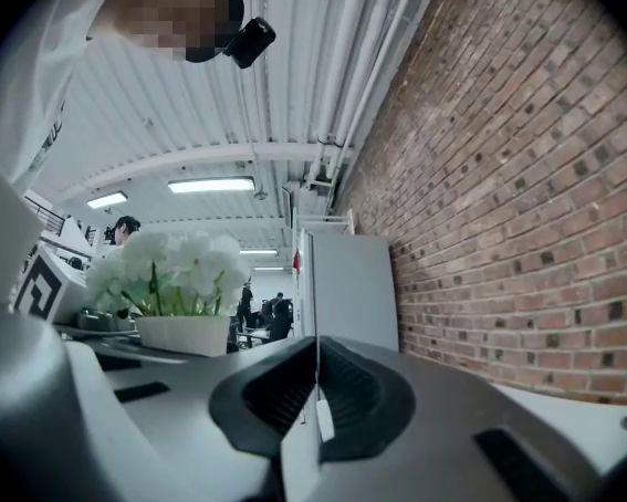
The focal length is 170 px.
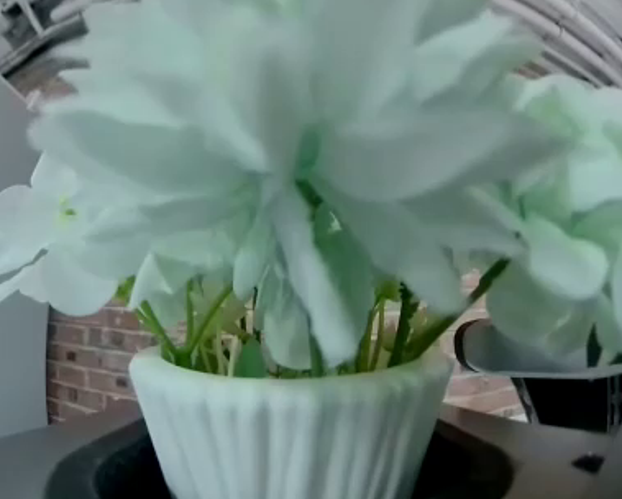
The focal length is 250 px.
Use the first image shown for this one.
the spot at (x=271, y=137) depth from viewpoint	1.755 meters
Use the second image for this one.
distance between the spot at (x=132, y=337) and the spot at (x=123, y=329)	0.034 meters
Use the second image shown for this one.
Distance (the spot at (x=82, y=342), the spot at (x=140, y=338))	0.196 meters
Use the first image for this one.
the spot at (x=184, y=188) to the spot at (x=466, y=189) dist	2.762 meters
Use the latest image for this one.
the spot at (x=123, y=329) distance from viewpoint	0.512 meters
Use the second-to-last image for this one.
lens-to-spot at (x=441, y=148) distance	0.587 meters
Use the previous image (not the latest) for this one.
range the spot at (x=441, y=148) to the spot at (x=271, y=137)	1.829 meters
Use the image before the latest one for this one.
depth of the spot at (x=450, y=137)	0.524 meters
